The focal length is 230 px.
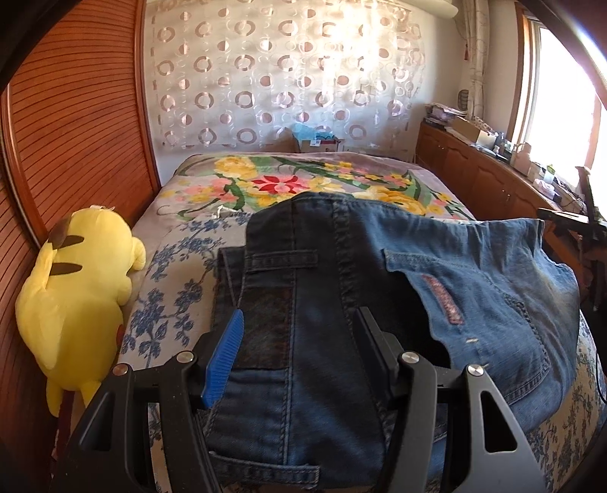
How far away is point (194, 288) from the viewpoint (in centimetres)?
20.1

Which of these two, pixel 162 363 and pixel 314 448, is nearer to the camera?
pixel 314 448

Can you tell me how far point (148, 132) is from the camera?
0.805 m

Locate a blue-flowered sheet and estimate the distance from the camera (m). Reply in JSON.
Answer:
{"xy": [171, 288], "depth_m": 0.197}

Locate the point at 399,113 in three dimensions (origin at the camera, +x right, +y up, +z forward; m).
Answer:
(0.898, 1.250, 1.656)

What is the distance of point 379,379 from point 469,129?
2.017 m

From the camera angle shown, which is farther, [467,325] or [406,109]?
[406,109]

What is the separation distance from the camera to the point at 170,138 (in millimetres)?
1606

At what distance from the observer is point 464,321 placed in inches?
4.87

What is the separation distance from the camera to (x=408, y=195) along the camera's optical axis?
3.301ft

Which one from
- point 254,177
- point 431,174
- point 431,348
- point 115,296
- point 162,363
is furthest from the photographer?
point 431,174

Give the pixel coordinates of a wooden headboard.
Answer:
(76, 114)

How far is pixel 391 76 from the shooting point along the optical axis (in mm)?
1430

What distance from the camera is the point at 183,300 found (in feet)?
0.621

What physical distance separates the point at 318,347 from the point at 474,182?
1.822m

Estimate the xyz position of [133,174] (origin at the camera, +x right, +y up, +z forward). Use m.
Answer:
(-0.671, 0.331, 0.746)

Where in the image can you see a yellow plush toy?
[76, 281]

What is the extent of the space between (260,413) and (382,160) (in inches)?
56.09

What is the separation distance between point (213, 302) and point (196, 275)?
3.9 centimetres

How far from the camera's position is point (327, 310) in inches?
6.41
